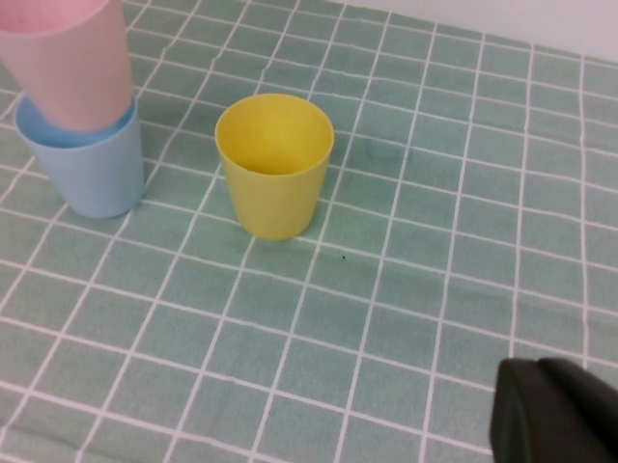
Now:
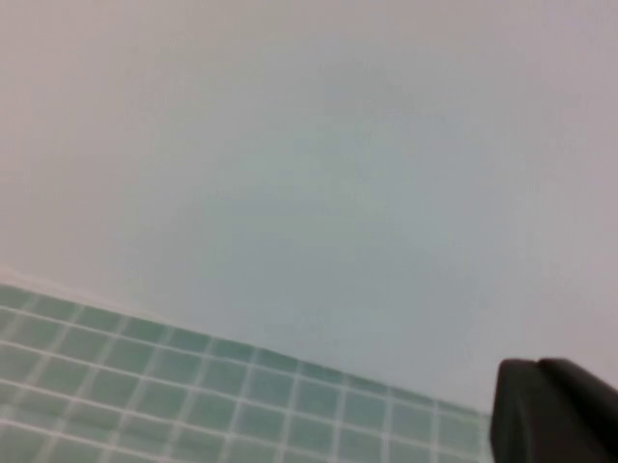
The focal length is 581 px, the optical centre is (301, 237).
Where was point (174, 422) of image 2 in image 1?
[297, 67]
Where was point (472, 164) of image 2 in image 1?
out of view
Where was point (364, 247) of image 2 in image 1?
out of view
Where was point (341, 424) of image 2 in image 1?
[461, 71]
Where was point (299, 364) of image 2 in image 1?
[417, 26]
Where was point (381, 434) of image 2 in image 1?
[503, 79]
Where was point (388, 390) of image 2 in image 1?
[510, 46]
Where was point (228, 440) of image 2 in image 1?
[349, 80]
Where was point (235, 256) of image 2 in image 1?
out of view
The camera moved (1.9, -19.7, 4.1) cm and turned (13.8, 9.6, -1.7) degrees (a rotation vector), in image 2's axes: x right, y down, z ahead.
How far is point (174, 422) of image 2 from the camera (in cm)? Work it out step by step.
In image 1: (297, 67)
Lens distortion: small
Without the rotation = (297, 67) rotated by (-13.8, -9.6, 1.7) degrees = (203, 209)
Shift in y = 209 - 422 = -213 px
Pixels from centre = 209 - 237 = -28 px
Depth = (focal length * move down - pixels from centre * move ahead) / shift = (581 * (-19.7) - (-28) * 4.1) / (-213) = (-11445.7 - (-114.8)) / (-213) = -11330.9 / (-213) = 53.2 cm
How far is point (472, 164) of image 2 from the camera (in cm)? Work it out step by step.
In image 1: out of view, so can't triangulate
Depth by eye: about 48.7 cm
